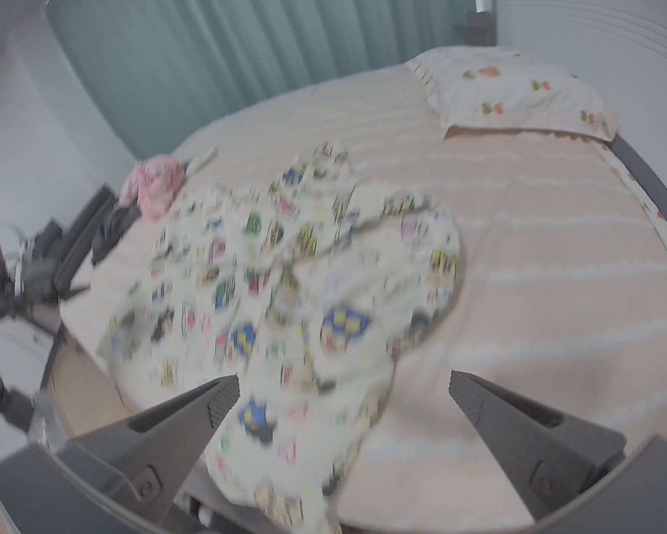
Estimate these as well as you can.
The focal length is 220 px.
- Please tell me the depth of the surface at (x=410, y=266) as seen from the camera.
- Approximately 225 mm.
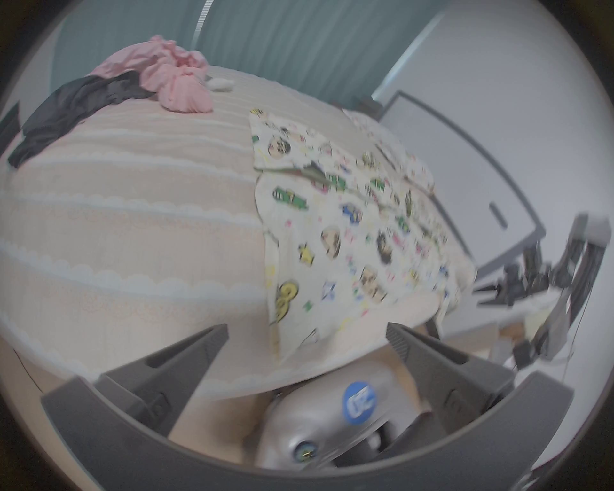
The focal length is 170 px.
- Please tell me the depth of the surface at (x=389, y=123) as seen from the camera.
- Approximately 1095 mm.
